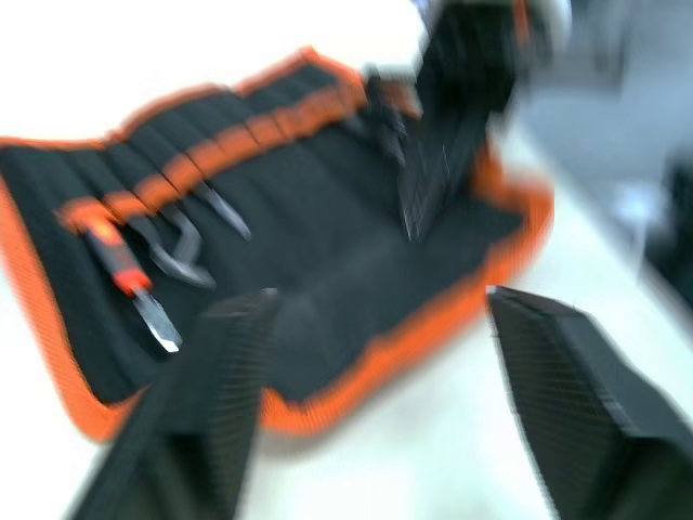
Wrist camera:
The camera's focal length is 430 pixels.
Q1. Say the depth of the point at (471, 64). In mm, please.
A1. About 178 mm.

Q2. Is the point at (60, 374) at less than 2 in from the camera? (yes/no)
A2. No.

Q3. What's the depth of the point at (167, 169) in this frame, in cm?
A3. About 20.1 cm.

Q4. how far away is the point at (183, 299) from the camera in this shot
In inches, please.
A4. About 6.3 in.

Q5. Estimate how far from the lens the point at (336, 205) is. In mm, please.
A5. About 188 mm.

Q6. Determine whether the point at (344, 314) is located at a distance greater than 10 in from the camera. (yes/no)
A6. No.

